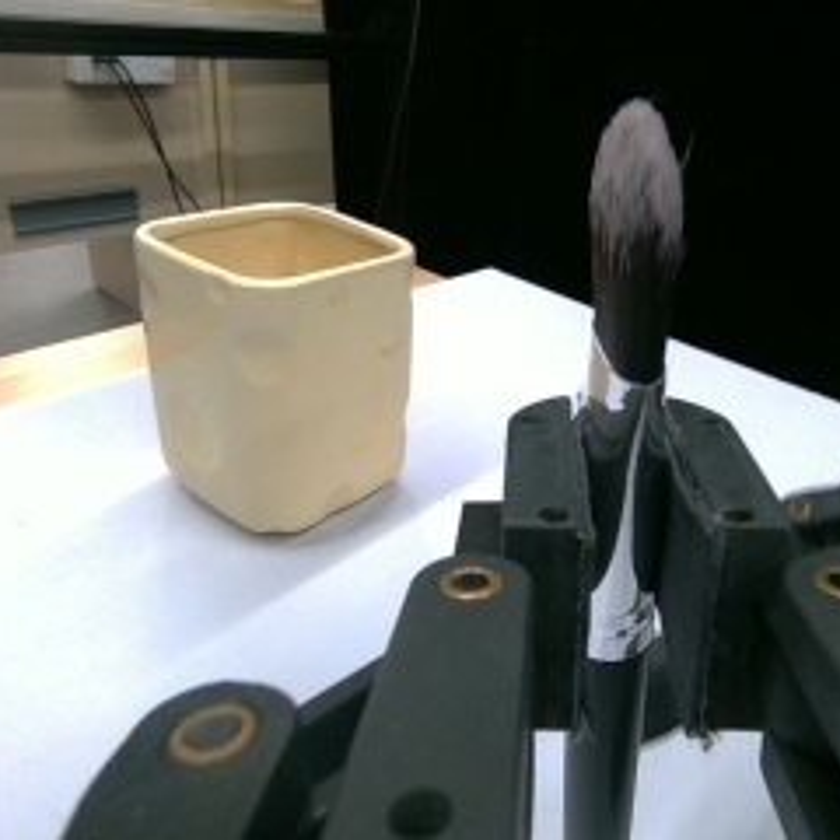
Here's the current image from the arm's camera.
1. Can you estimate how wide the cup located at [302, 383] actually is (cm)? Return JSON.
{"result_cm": 9.4}
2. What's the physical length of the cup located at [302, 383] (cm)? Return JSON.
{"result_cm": 13.5}
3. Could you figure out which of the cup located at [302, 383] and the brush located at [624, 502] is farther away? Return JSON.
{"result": "cup"}
